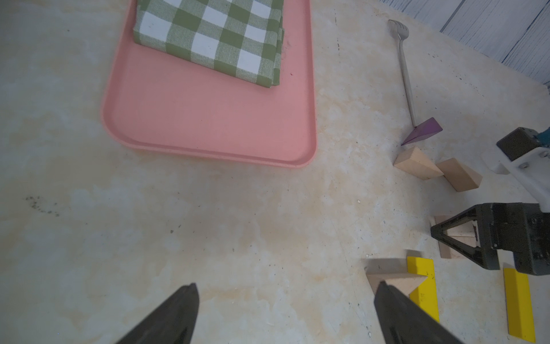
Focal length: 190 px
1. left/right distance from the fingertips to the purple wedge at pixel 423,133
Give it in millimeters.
223 mm to the right
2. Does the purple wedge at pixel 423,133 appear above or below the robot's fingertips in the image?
above
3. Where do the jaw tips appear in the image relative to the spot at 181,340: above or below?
above
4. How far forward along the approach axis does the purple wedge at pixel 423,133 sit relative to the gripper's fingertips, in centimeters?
23.0 cm
